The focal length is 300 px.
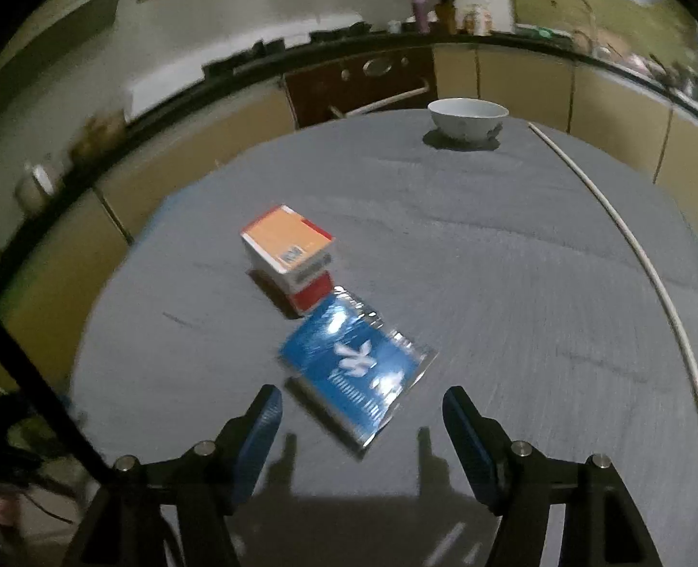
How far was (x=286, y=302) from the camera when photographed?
0.772ft

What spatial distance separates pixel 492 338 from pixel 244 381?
0.174m

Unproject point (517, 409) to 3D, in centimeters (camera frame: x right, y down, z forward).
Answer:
(9.8, 7.1, 14.1)

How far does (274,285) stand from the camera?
23.5 centimetres

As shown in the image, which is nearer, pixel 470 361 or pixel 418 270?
pixel 470 361

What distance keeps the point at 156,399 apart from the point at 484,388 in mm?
251

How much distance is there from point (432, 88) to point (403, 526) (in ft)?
3.600

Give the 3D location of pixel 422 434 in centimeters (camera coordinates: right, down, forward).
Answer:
(4.1, 8.4, 14.6)

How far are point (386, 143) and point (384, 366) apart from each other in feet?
1.224

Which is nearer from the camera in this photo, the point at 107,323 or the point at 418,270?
the point at 418,270

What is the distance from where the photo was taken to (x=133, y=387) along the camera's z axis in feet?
0.692

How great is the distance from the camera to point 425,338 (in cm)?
18.7

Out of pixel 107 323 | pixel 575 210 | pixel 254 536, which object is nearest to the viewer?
pixel 254 536

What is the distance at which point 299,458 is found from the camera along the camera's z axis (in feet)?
0.495

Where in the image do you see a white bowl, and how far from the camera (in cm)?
[467, 116], 31.9 cm

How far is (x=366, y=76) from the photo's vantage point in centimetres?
65.0

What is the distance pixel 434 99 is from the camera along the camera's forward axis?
848 millimetres

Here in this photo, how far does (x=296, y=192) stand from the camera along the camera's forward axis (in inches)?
14.08

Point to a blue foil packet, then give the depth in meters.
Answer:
(354, 361), 0.146 meters

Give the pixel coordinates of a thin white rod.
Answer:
[644,259]
